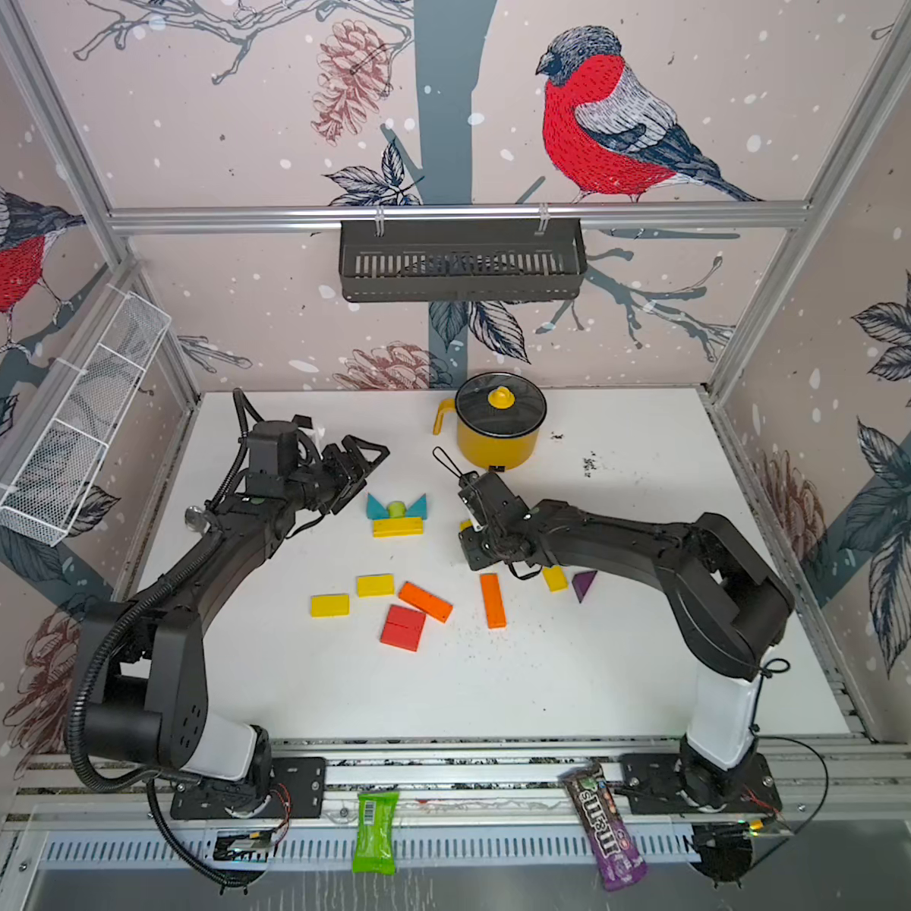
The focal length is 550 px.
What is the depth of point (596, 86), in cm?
82.8
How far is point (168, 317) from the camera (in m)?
0.973
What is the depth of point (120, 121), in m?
0.843
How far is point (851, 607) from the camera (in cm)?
87.7
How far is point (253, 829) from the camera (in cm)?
72.5
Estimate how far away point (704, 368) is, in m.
1.223
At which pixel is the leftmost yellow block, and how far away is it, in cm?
(322, 605), 91.3 cm
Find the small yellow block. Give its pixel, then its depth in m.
(382, 587), 0.924 m
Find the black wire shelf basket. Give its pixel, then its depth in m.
(423, 260), 1.075 m
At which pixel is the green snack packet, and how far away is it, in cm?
(376, 811), 71.5 cm
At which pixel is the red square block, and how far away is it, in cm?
(403, 627), 90.7 cm
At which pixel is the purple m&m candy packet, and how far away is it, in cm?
(621, 864), 68.2 cm
